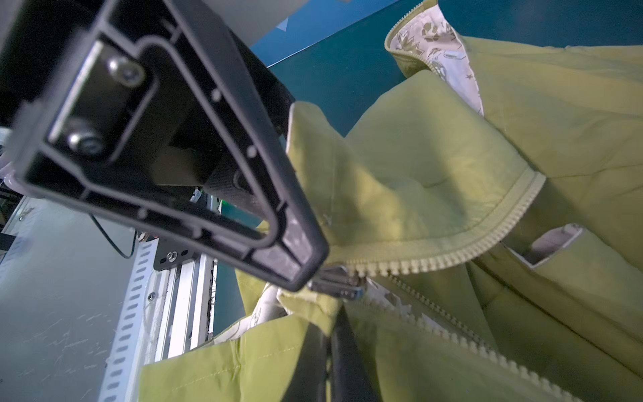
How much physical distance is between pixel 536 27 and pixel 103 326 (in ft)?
2.247

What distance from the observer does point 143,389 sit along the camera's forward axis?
0.548 ft

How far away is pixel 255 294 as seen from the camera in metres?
0.243

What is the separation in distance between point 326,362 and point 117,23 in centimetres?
9.7

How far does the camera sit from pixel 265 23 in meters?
0.098

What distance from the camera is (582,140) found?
0.164 meters

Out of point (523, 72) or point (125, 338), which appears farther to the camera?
point (125, 338)

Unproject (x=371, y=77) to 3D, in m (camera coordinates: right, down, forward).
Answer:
(0.076, -0.163, 0.359)

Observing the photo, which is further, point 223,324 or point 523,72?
point 223,324

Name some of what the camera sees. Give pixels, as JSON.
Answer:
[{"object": "grey zipper slider", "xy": [335, 281]}]

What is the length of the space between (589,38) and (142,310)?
63.4cm

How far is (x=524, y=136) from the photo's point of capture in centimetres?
18.3

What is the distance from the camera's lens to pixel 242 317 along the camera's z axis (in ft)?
0.800

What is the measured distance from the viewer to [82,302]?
0.331m

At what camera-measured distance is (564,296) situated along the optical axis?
5.03 inches

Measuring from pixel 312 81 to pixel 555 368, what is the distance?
418 millimetres

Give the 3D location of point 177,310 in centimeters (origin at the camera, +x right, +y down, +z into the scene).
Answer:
(-17.8, 14.1, 27.5)

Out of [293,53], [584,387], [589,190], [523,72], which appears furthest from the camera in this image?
[293,53]
